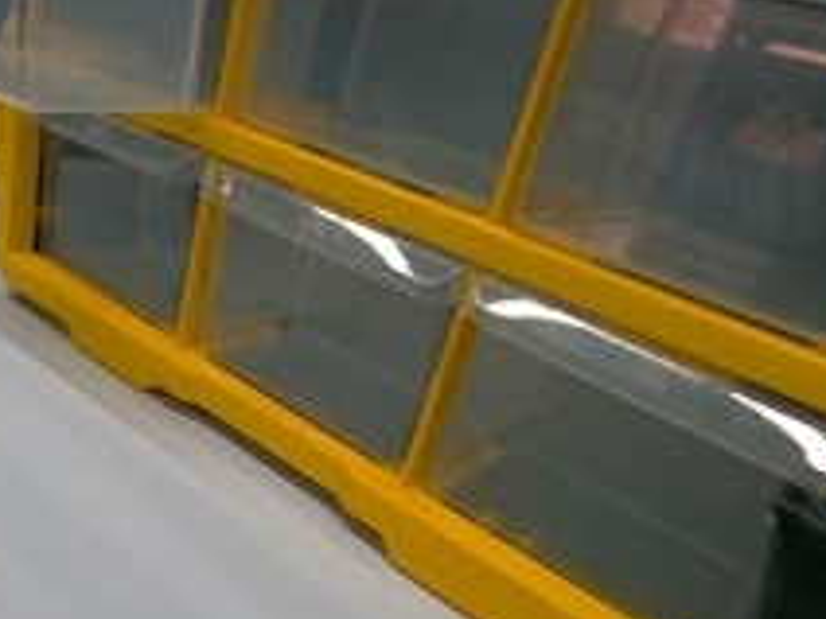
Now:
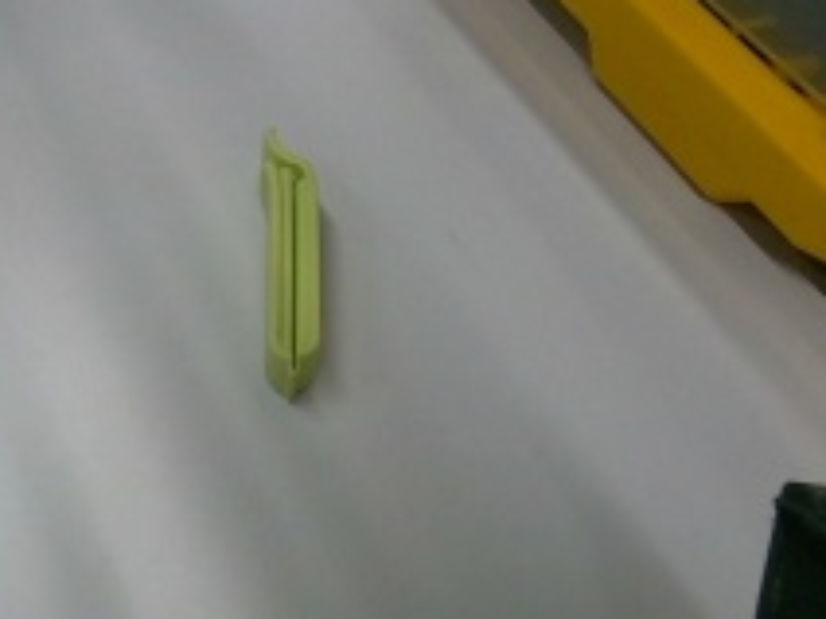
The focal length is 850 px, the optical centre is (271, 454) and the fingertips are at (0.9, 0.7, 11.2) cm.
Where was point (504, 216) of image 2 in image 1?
[21, 401]
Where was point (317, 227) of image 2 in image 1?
out of view
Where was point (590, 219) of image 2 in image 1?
[72, 401]
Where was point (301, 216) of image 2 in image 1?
out of view
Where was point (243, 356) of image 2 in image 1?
out of view
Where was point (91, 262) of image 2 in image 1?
out of view
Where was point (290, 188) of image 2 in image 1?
out of view
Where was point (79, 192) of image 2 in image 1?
out of view
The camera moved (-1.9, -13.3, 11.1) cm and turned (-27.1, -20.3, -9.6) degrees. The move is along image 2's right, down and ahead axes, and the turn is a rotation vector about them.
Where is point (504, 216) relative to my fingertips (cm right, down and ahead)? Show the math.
In image 1: (21, 401)
Lens distortion: small
With the camera's turn undone = (21, 401) rotated by (27.1, 20.3, 9.6) degrees = (370, -63)
Disparity in y = -63 - 216 = -279 px
Pixels from centre = -63 - 454 = -517 px
Depth = (focal length * move down - pixels from centre * move ahead) / disparity = (850 * (-13.3) - (-517) * 11.1) / (-279) = (-11305 - (-5738.7)) / (-279) = -5566.3 / (-279) = 20.0 cm
Right of the camera = (x - centre x) * depth / focal length = (504 - 271) * 20.0 / 850 = 5.5 cm
Down from the camera = (y - centre y) * depth / focal length = (216 - 454) * 20.0 / 850 = -5.6 cm
Offset = (right, down, depth) - fingertips = (5.5, -5.6, 20.0) - (0.9, 0.7, 11.2) = (4.6, -6.3, 8.8) cm
If I closed now, would that point be between the fingertips? no
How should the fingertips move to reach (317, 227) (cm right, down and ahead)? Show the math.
In image 1: out of view, so can't triangulate
Estimated depth ~ 17.8 cm
Right of the camera = (x - centre x) * depth / focal length = (317 - 271) * 17.8 / 850 = 1.0 cm
Down from the camera = (y - centre y) * depth / focal length = (227 - 454) * 17.8 / 850 = -4.8 cm
Offset = (right, down, depth) - fingertips = (1.0, -4.8, 17.8) - (0.9, 0.7, 11.2) = (0.1, -5.5, 6.6) cm
If I closed now, would that point be between the fingertips? no
